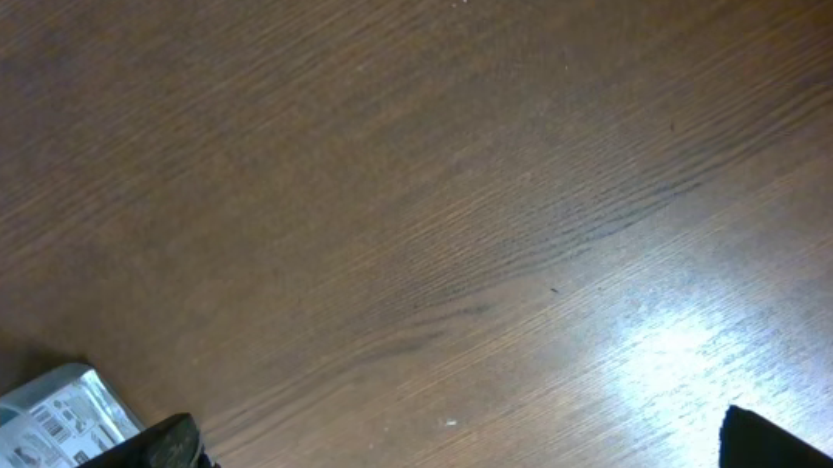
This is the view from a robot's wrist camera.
- Would the hand remain short of the white bottle following a 200 mm forward move along its axis?
- No
- Quick one: is the white bottle leftward of the tool tip?
- Yes
